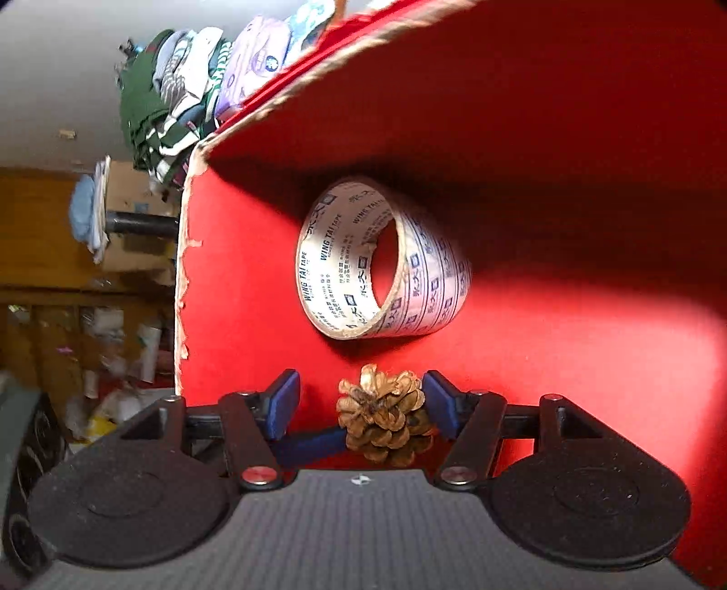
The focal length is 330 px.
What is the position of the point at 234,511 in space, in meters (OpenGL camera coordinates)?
(-0.021, -0.036, -0.045)

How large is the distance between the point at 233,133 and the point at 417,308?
120 mm

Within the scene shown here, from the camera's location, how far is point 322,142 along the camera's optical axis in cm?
14.8

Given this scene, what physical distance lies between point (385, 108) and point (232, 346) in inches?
5.62

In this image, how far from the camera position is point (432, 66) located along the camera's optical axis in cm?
8.1

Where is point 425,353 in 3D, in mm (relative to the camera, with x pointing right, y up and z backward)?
(38, -36, -203)

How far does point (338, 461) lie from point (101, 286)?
2661 mm

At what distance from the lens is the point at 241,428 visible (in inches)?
3.00

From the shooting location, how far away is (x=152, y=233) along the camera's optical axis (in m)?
0.75

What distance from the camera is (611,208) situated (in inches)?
5.00

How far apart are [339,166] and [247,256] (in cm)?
7.2

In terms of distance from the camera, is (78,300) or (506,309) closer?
(506,309)

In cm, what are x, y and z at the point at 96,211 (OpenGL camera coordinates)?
(-86.8, 27.1, -82.8)

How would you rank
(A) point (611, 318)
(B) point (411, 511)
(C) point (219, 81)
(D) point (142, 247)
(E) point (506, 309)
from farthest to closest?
(D) point (142, 247) → (C) point (219, 81) → (E) point (506, 309) → (A) point (611, 318) → (B) point (411, 511)

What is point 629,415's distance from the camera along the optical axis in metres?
0.12

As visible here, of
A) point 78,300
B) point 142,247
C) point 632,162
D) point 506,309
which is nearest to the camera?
point 632,162

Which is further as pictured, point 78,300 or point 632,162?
point 78,300

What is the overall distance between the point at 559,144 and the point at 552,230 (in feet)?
0.17

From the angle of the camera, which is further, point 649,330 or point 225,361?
point 225,361

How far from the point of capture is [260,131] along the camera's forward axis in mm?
135

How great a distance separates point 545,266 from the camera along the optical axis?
0.502ft

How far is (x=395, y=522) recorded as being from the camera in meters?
0.04

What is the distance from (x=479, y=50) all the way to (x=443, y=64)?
0.01 metres
